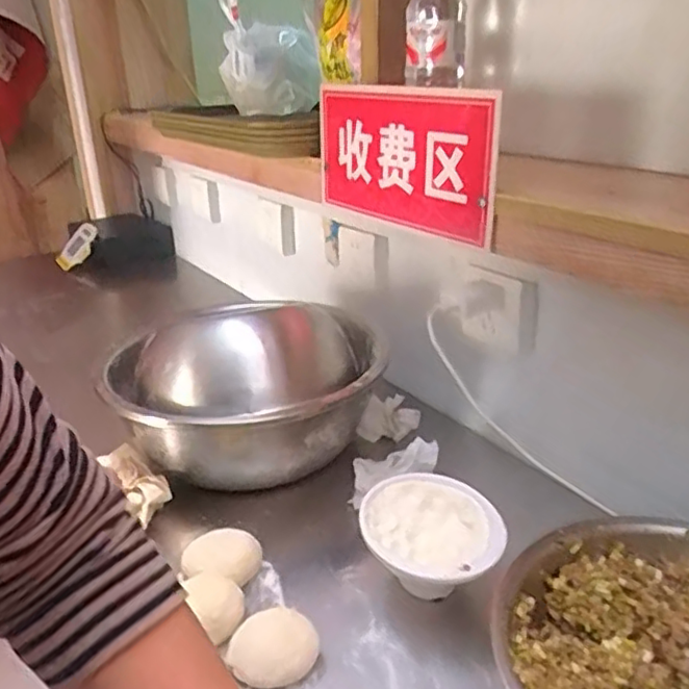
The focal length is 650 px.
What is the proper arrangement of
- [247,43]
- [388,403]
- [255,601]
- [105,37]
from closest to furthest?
[255,601] < [388,403] < [247,43] < [105,37]

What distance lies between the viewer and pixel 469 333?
736 mm

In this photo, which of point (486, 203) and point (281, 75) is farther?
point (281, 75)

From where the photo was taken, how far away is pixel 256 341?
71.3 cm

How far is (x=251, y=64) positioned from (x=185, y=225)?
522mm

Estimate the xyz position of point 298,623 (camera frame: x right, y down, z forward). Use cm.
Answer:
(-3.6, 21.9, 51.2)

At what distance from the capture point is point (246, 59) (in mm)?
1007

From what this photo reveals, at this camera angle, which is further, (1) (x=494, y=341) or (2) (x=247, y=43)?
(2) (x=247, y=43)

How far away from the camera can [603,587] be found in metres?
0.489

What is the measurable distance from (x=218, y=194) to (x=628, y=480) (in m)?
0.904

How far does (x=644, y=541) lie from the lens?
53.5 cm

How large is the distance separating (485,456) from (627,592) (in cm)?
32.5

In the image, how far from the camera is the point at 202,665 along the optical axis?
35.7 cm

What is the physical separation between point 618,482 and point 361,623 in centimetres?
30.0

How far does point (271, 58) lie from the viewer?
41.91 inches

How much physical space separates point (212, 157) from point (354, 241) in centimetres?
32.7

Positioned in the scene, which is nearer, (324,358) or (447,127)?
(447,127)

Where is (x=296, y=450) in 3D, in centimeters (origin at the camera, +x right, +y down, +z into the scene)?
(-5.1, 11.2, 69.2)

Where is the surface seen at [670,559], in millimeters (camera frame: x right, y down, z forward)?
(261, 172, 523)

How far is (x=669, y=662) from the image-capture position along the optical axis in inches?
17.05

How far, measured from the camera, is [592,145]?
0.803 meters

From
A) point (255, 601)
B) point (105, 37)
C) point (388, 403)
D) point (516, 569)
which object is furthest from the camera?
point (105, 37)

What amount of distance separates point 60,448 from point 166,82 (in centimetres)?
150.2
